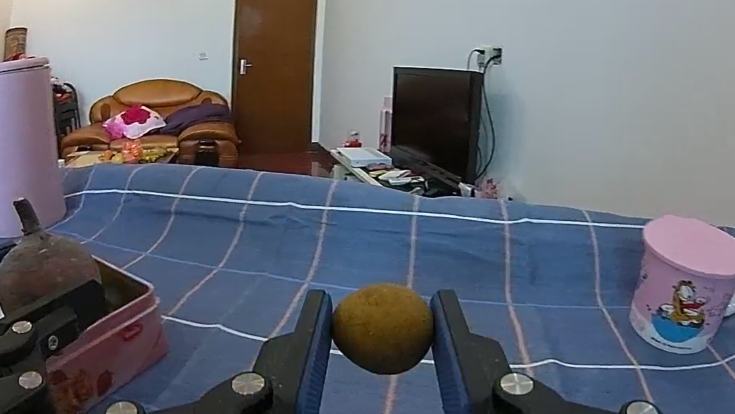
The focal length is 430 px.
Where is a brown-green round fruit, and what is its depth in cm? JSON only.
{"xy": [381, 326], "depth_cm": 10.5}
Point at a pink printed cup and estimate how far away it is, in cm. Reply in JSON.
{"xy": [693, 266], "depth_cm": 24.2}
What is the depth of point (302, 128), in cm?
450.2
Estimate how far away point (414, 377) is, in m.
0.25
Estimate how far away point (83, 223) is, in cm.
43.7
